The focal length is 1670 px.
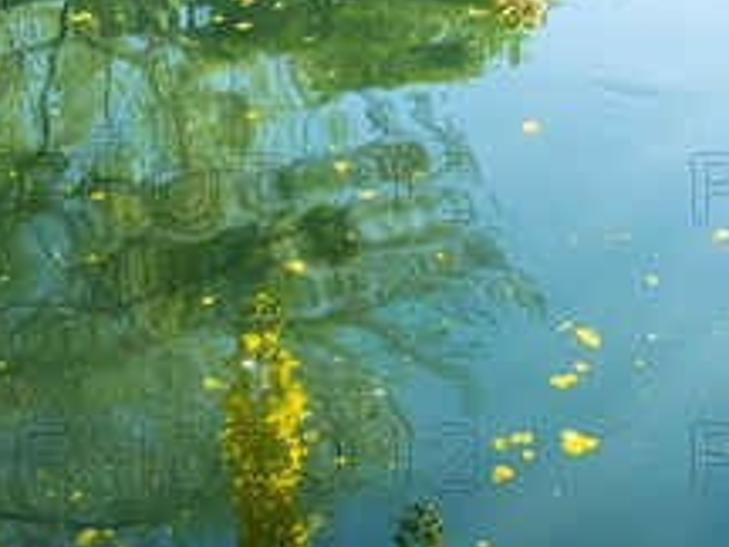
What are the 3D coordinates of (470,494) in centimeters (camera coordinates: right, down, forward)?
(23, 48, 369)

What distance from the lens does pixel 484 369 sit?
4.13m

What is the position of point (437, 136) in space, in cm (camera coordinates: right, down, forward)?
(23, -44, 534)

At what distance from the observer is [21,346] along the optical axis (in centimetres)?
434

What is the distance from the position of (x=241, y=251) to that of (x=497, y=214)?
0.75m

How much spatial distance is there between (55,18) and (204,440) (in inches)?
118

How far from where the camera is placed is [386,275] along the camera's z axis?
15.1ft

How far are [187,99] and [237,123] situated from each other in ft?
0.96

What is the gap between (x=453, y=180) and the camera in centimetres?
505

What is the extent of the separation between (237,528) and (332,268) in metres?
1.15

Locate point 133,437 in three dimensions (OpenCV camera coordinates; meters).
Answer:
(-0.55, 0.39, 3.98)

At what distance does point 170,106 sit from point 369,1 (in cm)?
114

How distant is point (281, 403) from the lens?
13.3 ft

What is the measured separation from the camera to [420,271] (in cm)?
458

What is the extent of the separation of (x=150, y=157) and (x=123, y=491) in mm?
1790

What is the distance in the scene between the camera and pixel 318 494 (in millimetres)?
3736

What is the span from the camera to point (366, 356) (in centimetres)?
425

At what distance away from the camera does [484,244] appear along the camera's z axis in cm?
467
